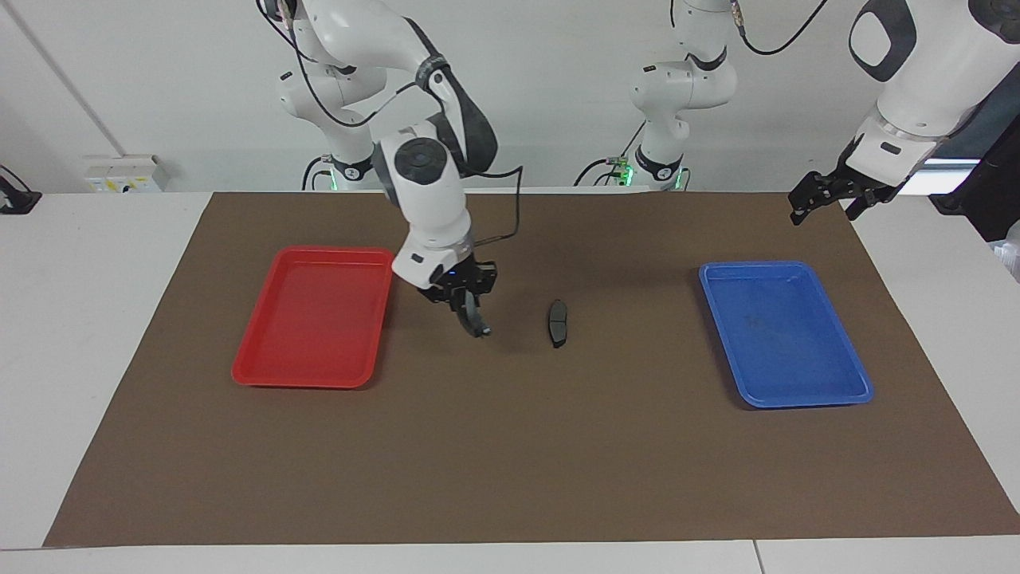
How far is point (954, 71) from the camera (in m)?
0.512
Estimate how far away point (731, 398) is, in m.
0.928
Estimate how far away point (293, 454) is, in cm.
85.7
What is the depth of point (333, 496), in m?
0.817
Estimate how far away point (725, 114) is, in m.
1.830
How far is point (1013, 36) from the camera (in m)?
0.476
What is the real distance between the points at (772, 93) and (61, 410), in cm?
216.4
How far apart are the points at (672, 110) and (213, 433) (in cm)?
116.8
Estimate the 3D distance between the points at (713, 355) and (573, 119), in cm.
113.5
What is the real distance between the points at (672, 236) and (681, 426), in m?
0.467
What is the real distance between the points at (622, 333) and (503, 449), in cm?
34.4
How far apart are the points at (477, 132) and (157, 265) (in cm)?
85.7
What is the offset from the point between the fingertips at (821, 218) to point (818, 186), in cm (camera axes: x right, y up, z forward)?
-6.4, 3.3, -9.3
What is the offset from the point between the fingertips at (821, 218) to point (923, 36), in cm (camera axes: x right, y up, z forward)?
-4.6, 16.5, -24.6
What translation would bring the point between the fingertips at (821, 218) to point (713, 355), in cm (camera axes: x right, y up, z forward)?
-9.1, -24.7, 19.7
